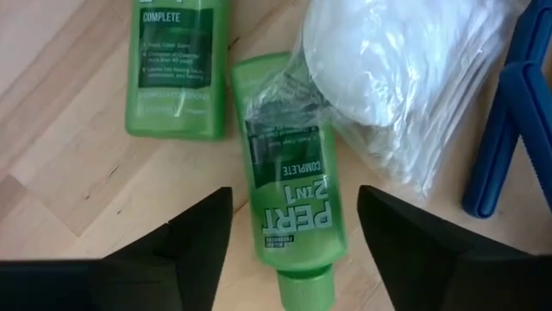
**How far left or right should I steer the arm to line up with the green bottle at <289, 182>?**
Left 5 mm.

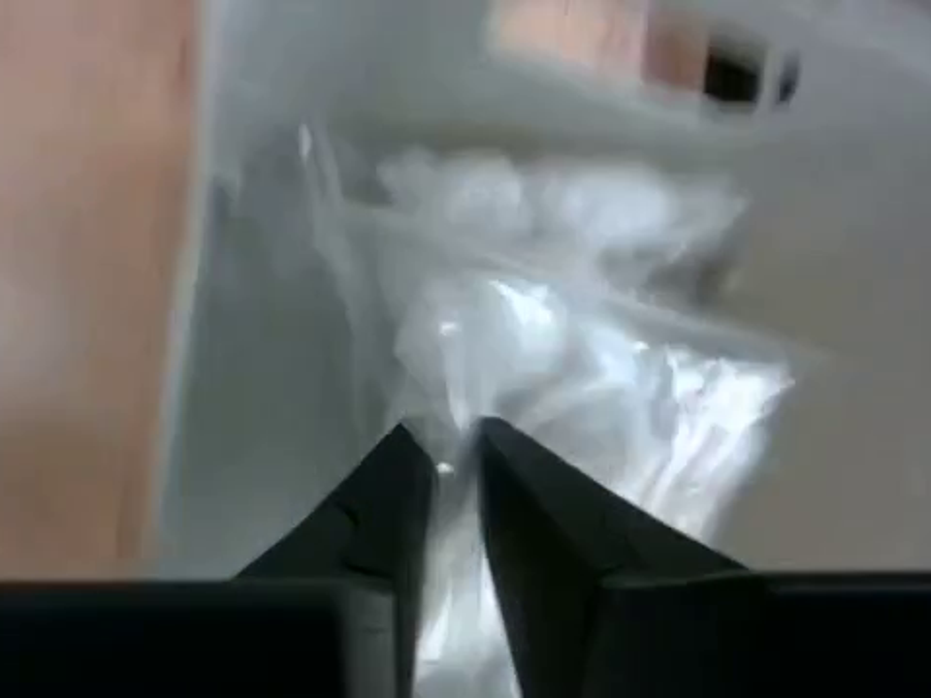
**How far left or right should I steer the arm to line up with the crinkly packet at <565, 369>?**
Right 23 mm.

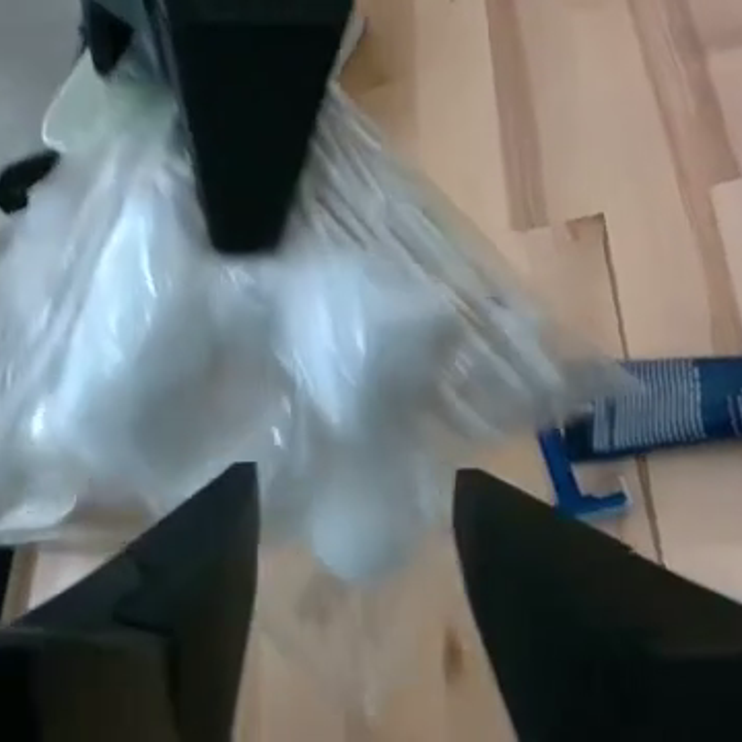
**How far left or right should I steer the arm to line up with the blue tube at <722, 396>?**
Right 147 mm.

